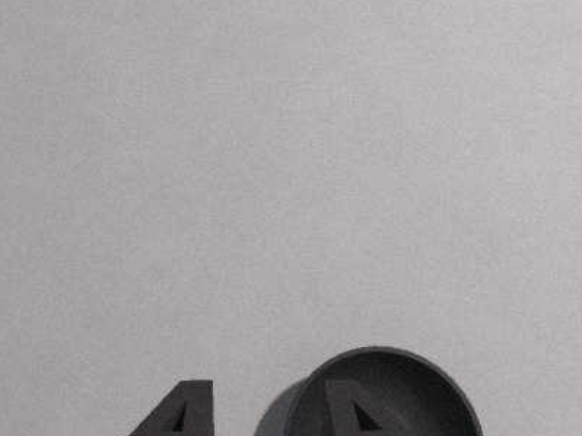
Give me the range from the camera to the bowl at <404, 397>. (in cm) 33.3
Need depth of the surface at <571, 225> from the camera. (in cm) 37.3
What's the depth of the surface at <413, 234> in this frame in cm? 37.0
Estimate the camera's range to the surface at <105, 107>. (in cm) 39.4
I'm trying to figure out if the surface at <559, 91> or the surface at <283, 391> is closer to the camera. Which? surface at <283, 391>
In this picture, how far from the camera is the surface at <79, 273> in cm? 35.7
Checking: how far is the surface at <105, 212> from my camera right now in cm? 37.0
